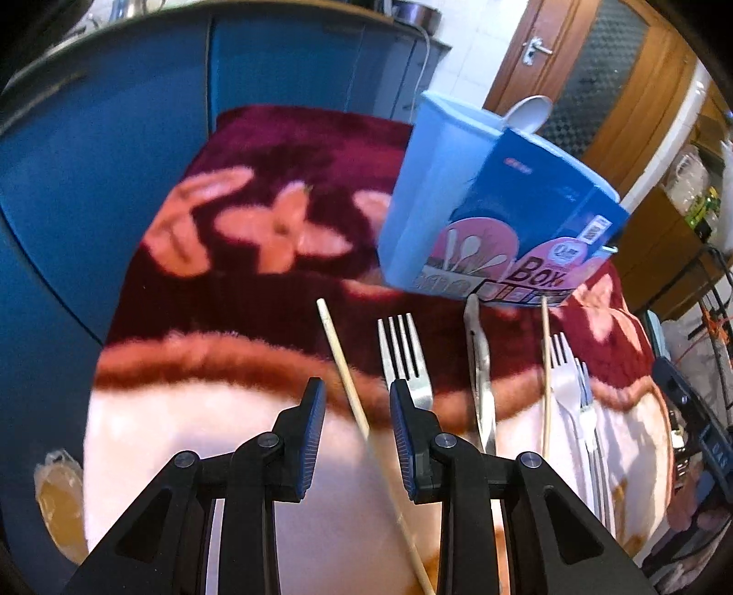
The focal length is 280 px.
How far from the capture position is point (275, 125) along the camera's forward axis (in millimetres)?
278

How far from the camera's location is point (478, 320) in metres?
0.168

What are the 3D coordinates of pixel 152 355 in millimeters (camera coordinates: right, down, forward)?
(-113, 23, 123)

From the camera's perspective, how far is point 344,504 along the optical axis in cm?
10.9

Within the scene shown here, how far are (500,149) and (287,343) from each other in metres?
0.140

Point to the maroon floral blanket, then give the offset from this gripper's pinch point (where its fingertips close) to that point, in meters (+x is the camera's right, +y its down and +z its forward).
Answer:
(257, 151), offset (-0.103, -0.197, 0.106)

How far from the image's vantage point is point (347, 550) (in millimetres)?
96

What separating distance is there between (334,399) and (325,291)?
6.5 centimetres

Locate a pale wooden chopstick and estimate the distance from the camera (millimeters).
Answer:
(341, 362), 141 millimeters

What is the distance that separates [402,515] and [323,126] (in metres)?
0.385

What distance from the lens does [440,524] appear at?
109mm

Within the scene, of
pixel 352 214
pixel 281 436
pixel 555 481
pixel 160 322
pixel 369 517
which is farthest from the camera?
pixel 352 214

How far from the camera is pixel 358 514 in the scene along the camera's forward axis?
4.21 inches

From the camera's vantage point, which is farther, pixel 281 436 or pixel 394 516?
pixel 394 516

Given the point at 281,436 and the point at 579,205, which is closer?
the point at 281,436

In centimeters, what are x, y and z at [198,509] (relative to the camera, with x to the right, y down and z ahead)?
(-4.3, 5.2, 5.2)

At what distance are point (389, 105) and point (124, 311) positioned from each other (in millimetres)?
1148

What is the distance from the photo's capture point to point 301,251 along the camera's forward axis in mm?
195

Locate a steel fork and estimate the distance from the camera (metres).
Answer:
(403, 353), 0.146 metres

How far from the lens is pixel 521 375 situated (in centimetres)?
16.3
